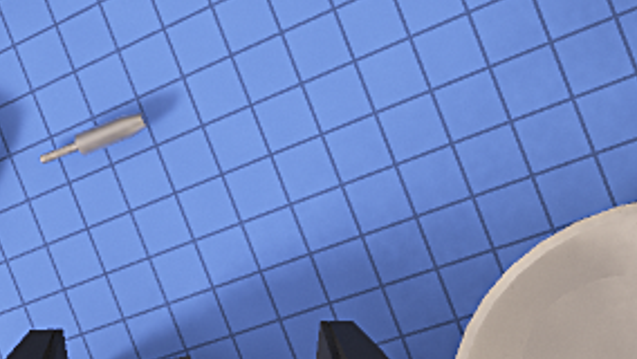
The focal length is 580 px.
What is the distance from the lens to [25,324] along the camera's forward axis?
222 mm

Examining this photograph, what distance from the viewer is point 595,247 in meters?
0.205

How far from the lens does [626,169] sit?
0.217m

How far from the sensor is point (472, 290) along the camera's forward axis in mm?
220

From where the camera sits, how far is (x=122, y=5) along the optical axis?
213 mm

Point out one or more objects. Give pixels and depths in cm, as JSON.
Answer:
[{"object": "plug", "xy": [99, 135], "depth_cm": 20.7}]

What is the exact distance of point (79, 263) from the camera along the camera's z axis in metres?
0.220

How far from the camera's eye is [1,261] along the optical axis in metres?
0.220
